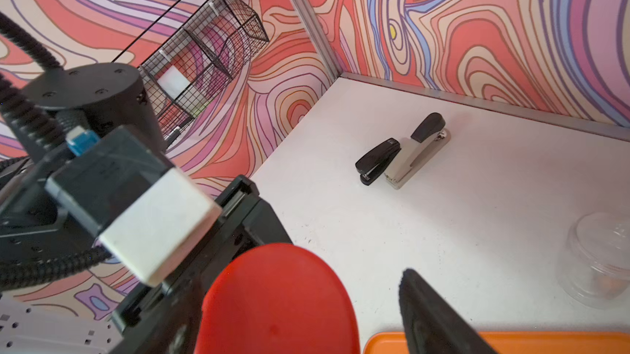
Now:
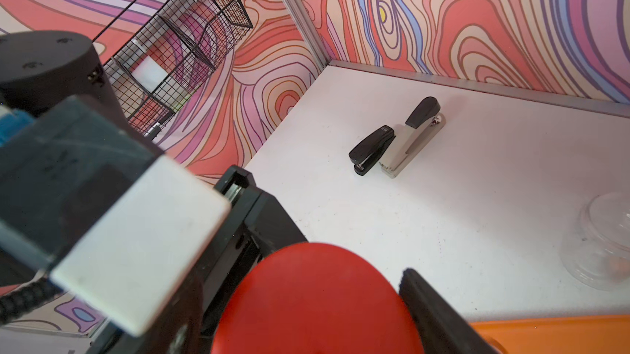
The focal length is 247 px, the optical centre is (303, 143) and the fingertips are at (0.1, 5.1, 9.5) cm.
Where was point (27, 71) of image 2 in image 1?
[98, 96]
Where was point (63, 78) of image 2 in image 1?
[120, 100]
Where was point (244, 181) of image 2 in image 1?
[248, 189]
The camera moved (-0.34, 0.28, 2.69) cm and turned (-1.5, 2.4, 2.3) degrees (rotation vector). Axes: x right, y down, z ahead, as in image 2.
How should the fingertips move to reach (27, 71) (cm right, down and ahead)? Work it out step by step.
Same point in image 1: (98, 96)
Lens distortion: small
Corrected for the turn = (98, 96) rotated by (1.5, -2.4, -2.3) degrees = (77, 96)
Parallax in x = 77 - 27 = 50 px
Pixels from centre = 77 - 303 = -226 px
Depth = (focal length * move right - pixels from centre * move ahead) / parallax = (247 * (-0.34) - (-226) * 2.69) / 50 = (-83.98 - (-607.94)) / 50 = 523.96 / 50 = 10.5 cm
Right of the camera: about -11.8 cm
Down from the camera: about -2.8 cm
From the fingertips = (right, down, depth) - fingertips = (-11.8, -2.8, 10.5) - (0.1, 5.1, 9.5) = (-11.9, -7.9, 1.0) cm
Would the fingertips close on that exact spot? no
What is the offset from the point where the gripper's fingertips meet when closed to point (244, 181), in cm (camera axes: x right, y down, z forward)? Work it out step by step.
Same point in image 1: (248, 189)
Lens distortion: small
Corrected for the turn = (248, 189) rotated by (1.5, -2.4, -2.3) degrees = (239, 185)
Parallax in x = 239 - 244 = -5 px, too small to triangulate
Depth: about 14.9 cm
Right of the camera: about -3.6 cm
Down from the camera: about 2.1 cm
From the fingertips = (right, down, depth) - fingertips = (-3.6, 2.1, 14.9) - (0.1, 5.1, 9.5) = (-3.7, -3.0, 5.4) cm
Would the fingertips close on that exact spot? no
